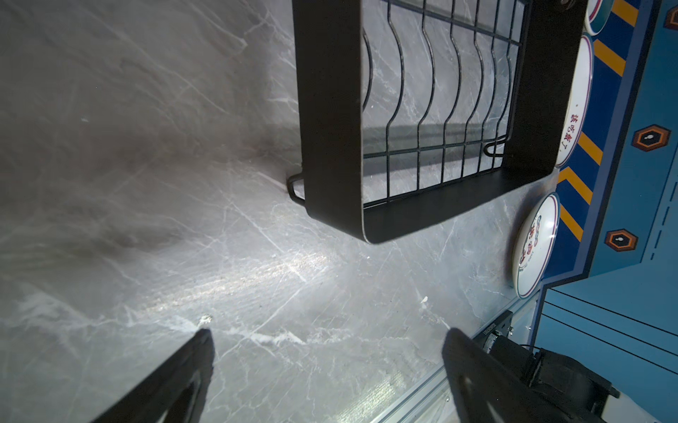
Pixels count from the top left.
[request] How far do I shift left or right to line up with the rack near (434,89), in inches? Format: JSON Use signs: + is right.
[reply] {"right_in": 4}
[request] how far forward must the claw go to be level with the rack
Answer in inches. Format: JSON
[reply] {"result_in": 7}
[request] In the eye-in-hand camera, how far vertically is the rack from the gripper's approach line, in inches? Format: JSON Count up as positive.
[reply] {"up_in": 3}
